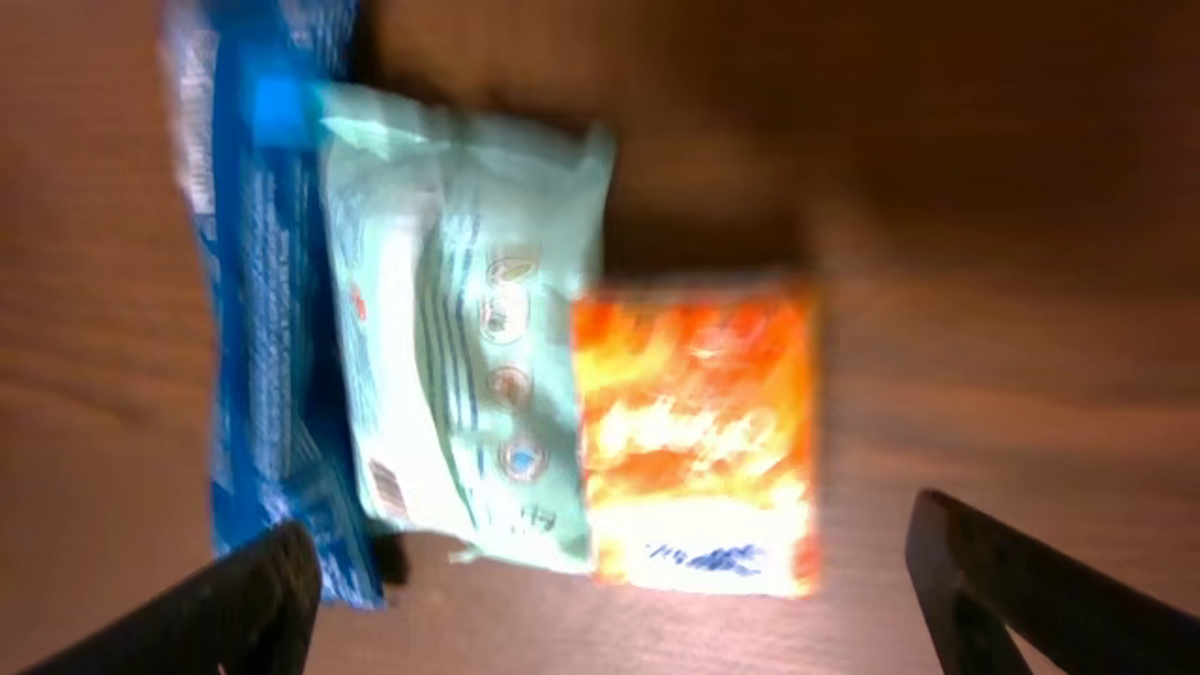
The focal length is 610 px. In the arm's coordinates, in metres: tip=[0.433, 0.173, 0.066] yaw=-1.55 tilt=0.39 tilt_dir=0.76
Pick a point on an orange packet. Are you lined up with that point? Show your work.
Orange packet: pixel (694, 357)
Spot straight below the gripper: (650, 459)
Error right in the picture ≈ 0.010 m
Error up in the picture ≈ 0.025 m
Picture right, in the arm's axes = (cos(yaw), sin(yaw)) = (cos(-1.55), sin(-1.55)) = (0.021, -1.000)
Picture up, in the arm's axes = (-sin(yaw), cos(yaw)) = (1.000, 0.021)
Move = error right × picture right + error up × picture up = 0.010 × (0.021, -1.000) + 0.025 × (1.000, 0.021) = (0.025, -0.009) m
New position = tip + move = (0.433, 0.173) + (0.025, -0.009) = (0.458, 0.164) m
Distance to move = √(0.025² + (-0.009)²) = 0.027 m
Lined up (within 0.02 m)? 0.027 ≥ 0.02, so no
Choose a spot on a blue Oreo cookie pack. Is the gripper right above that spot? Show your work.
Blue Oreo cookie pack: pixel (248, 45)
Spot straight below the gripper: (650, 459)
Error right in the picture ≈ -0.097 m
Error up in the picture ≈ 0.096 m
Picture right, in the arm's axes = (cos(yaw), sin(yaw)) = (cos(-1.55), sin(-1.55)) = (0.021, -1.000)
Picture up, in the arm's axes = (-sin(yaw), cos(yaw)) = (1.000, 0.021)
Move = error right × picture right + error up × picture up = -0.097 × (0.021, -1.000) + 0.096 × (1.000, 0.021) = (0.094, 0.099) m
New position = tip + move = (0.433, 0.173) + (0.094, 0.099) = (0.527, 0.272) m
Distance to move = √(0.094² + 0.099²) = 0.137 m
Lined up (within 0.02 m)? 0.137 ≥ 0.02, so no
